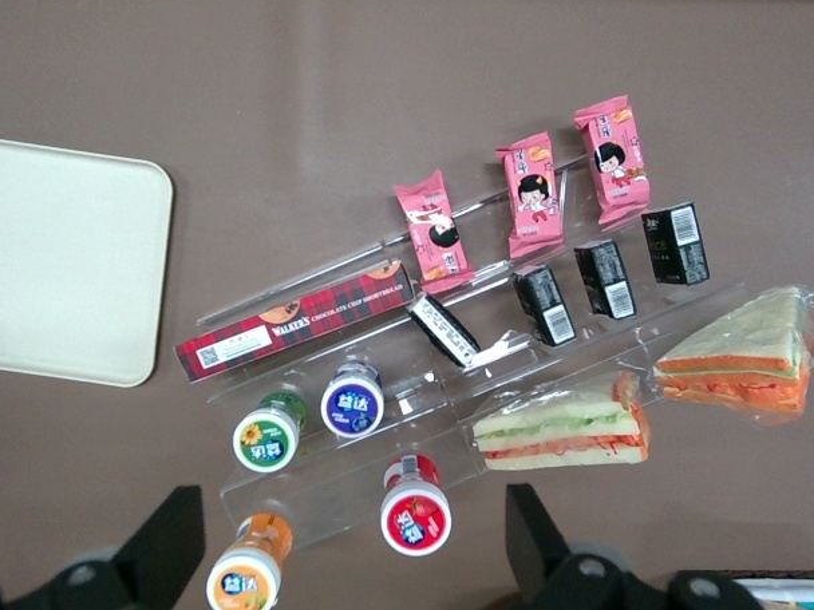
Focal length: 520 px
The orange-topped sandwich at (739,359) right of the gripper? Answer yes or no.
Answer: yes
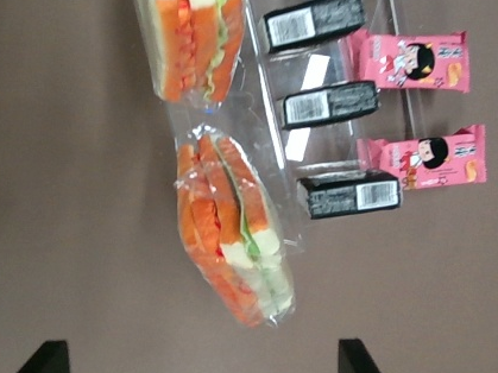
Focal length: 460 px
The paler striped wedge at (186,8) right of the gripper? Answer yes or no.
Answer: no
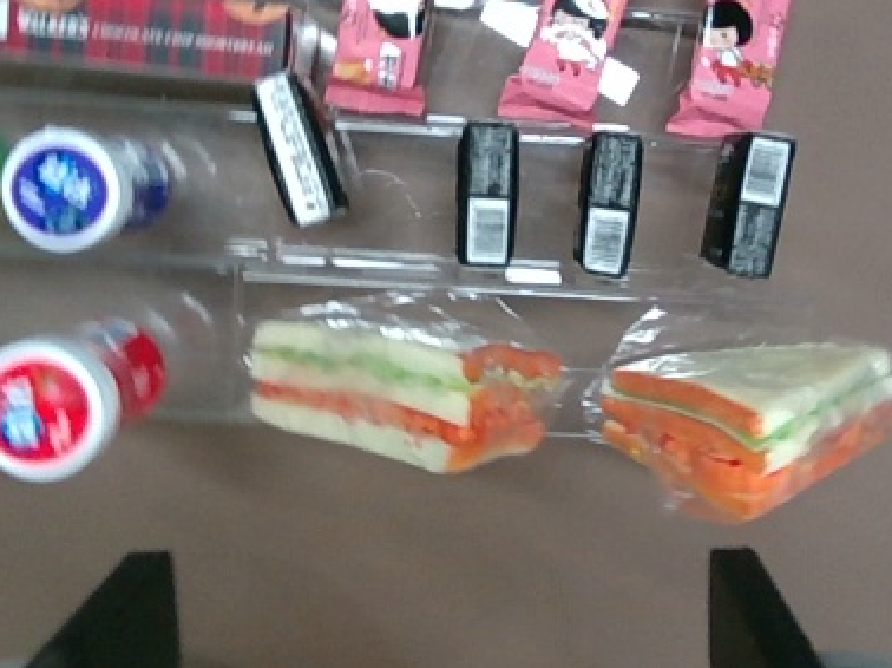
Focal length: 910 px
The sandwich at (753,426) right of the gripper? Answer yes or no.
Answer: yes
